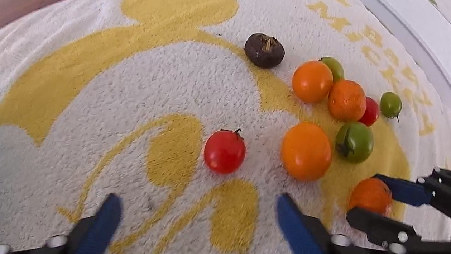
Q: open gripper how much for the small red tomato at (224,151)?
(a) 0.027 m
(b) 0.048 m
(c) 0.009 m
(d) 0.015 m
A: (a) 0.027 m
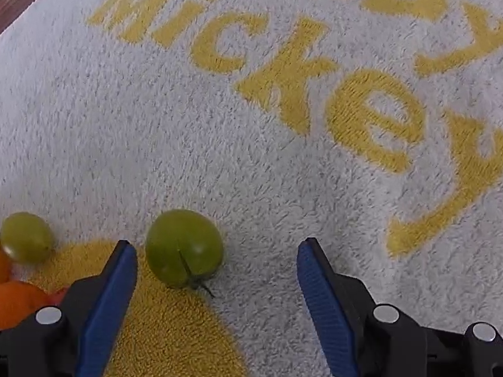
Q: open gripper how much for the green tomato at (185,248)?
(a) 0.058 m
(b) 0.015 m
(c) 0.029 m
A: (c) 0.029 m
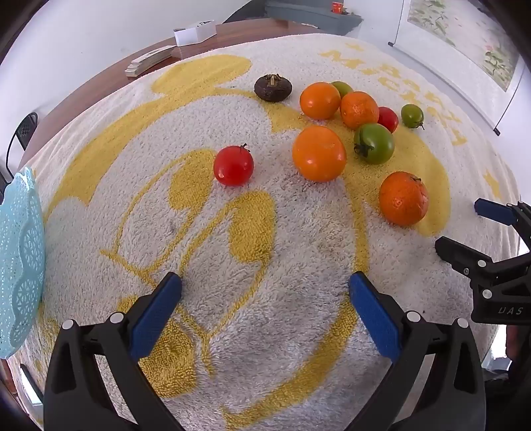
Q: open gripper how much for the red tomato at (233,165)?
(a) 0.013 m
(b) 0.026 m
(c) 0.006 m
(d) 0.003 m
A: (b) 0.026 m
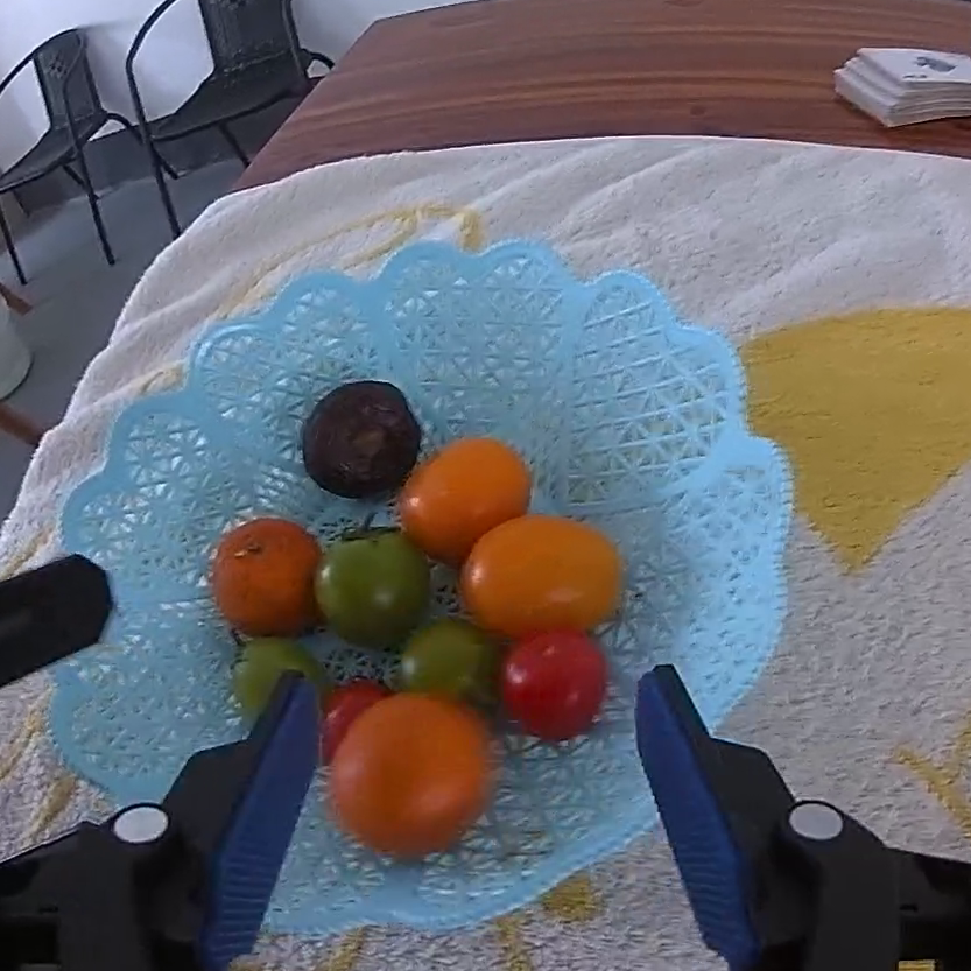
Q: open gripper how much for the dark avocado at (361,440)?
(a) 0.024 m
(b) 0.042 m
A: (b) 0.042 m
